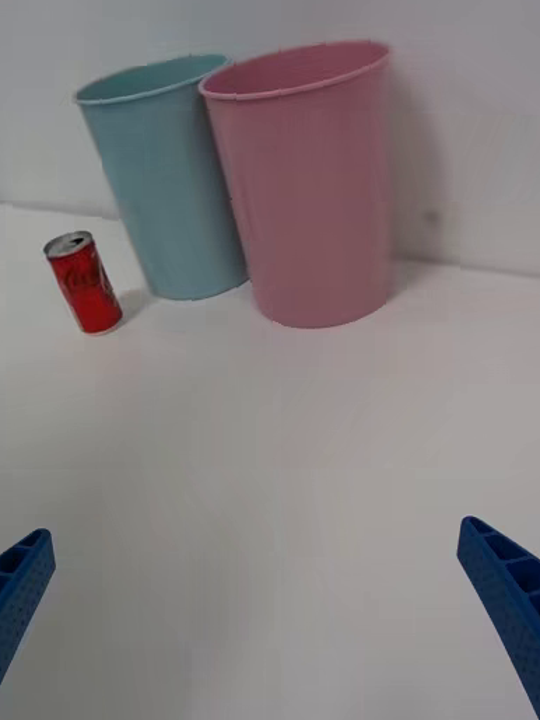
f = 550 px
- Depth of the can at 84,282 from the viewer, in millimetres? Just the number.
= 572
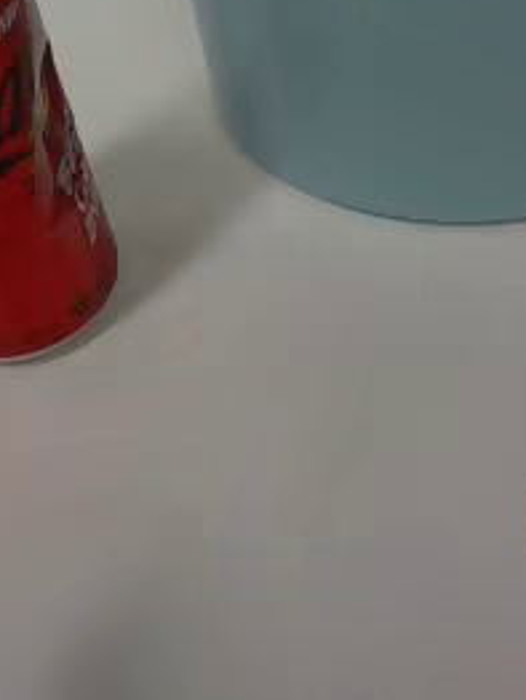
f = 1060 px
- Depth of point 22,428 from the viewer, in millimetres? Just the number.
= 241
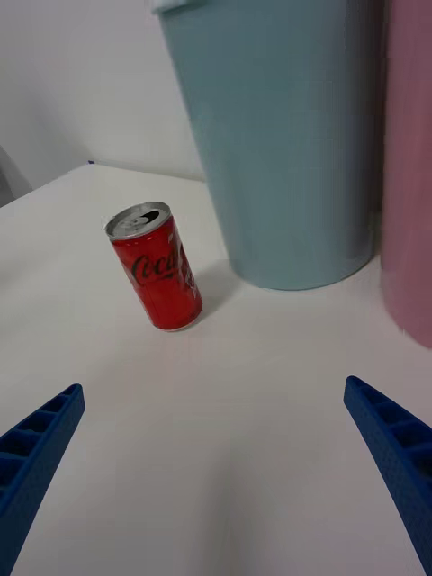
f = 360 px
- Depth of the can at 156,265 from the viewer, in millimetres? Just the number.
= 272
